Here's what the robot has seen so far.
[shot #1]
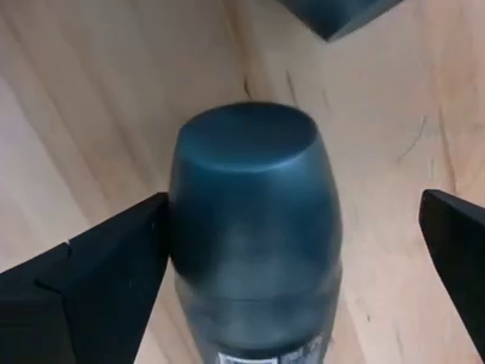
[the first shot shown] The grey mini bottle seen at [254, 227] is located 2.8 cm from the end effector's fingertips.
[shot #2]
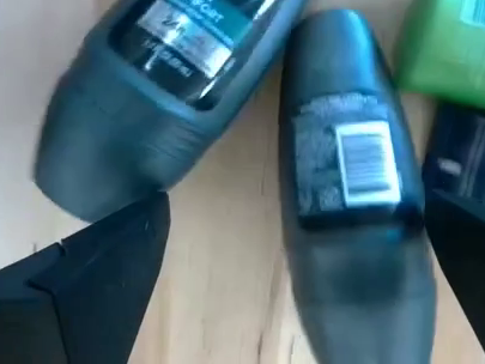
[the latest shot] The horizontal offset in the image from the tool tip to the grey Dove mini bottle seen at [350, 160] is 0.9 cm right.
